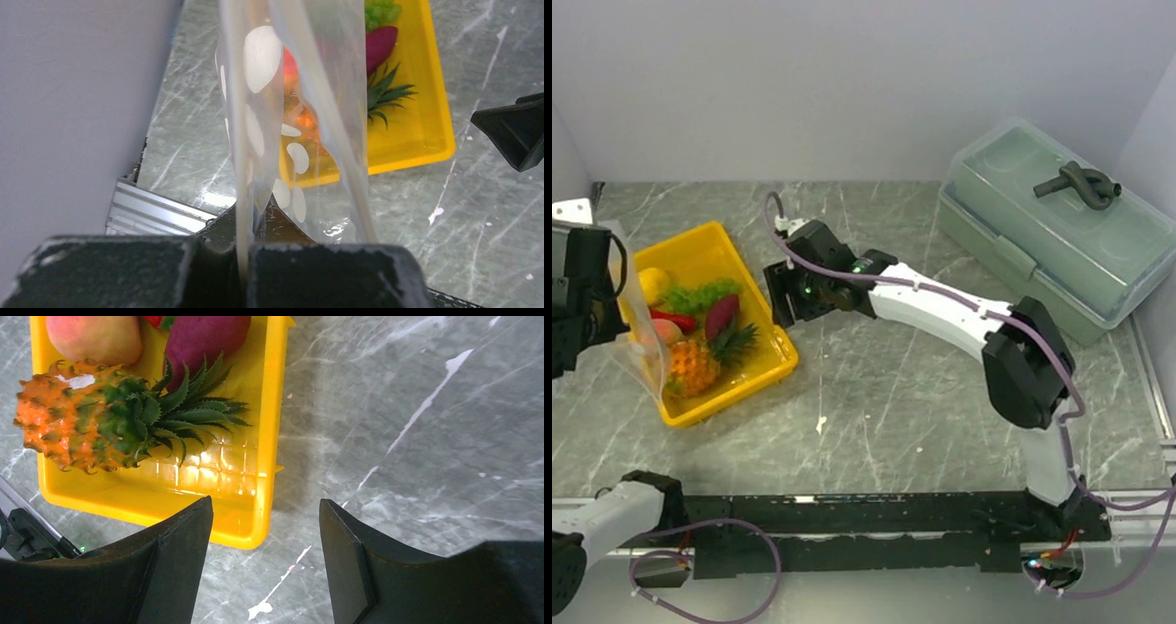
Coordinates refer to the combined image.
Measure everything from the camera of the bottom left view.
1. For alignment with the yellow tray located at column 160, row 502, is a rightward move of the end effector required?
no
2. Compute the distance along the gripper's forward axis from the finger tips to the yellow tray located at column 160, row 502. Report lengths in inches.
2.9in
